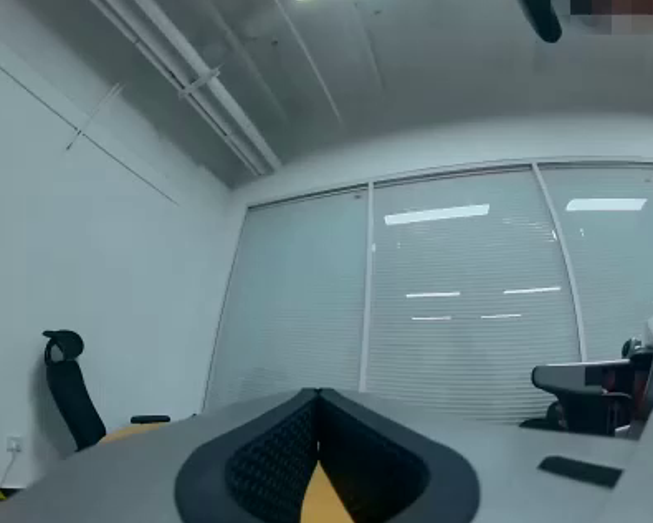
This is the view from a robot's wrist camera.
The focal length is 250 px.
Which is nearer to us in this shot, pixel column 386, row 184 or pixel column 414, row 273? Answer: pixel column 414, row 273
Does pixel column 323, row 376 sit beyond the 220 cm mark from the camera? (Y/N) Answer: N
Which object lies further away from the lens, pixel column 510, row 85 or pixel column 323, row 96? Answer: pixel column 323, row 96
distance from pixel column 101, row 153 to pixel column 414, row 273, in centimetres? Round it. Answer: about 213 cm
